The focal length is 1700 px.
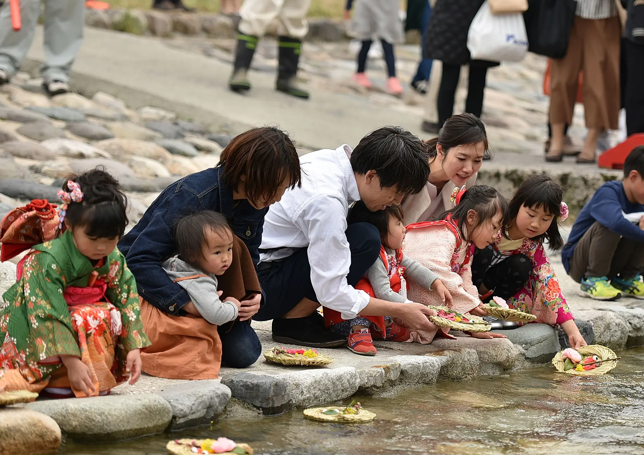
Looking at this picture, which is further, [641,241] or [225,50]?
[225,50]

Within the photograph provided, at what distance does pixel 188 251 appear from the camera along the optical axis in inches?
203

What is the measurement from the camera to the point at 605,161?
11.2m

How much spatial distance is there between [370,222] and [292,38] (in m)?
7.38

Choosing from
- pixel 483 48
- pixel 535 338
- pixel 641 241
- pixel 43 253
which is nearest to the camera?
pixel 43 253

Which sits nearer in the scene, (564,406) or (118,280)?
(118,280)

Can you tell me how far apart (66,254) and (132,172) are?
17.9ft

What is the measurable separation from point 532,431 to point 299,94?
9.51m

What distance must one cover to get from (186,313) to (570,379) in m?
1.90

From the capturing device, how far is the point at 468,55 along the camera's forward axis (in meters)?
11.5

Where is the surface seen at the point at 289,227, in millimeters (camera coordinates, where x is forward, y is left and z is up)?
(6136, 116, 0)

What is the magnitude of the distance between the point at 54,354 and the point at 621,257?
4887 mm

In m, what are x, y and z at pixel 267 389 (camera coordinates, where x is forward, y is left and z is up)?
(4.97, 0.16, -0.47)

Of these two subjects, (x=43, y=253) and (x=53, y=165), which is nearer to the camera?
(x=43, y=253)

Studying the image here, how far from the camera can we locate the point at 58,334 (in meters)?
4.33

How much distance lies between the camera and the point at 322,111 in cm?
1408

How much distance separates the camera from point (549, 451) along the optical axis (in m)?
4.70

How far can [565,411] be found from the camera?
5.60m

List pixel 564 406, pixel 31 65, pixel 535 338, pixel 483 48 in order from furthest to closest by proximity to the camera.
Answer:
pixel 31 65 > pixel 483 48 > pixel 535 338 > pixel 564 406

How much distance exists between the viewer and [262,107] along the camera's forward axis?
1328 centimetres

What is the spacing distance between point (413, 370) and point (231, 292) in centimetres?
79

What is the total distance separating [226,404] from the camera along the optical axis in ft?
16.2

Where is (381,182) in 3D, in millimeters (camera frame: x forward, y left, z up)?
(5825, -202, 154)
